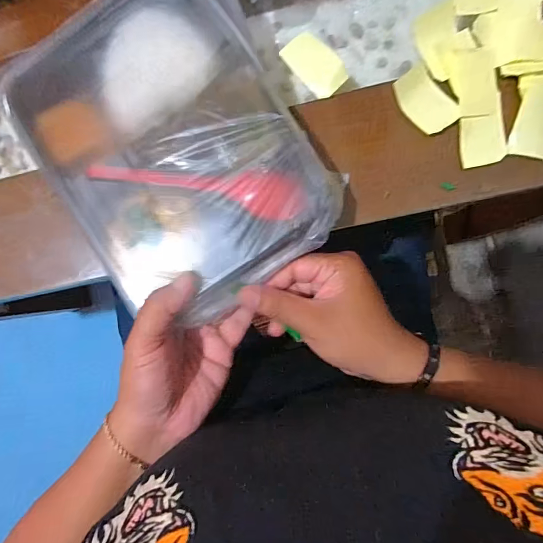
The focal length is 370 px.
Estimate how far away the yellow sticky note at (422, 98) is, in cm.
28.6
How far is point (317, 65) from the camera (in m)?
0.296
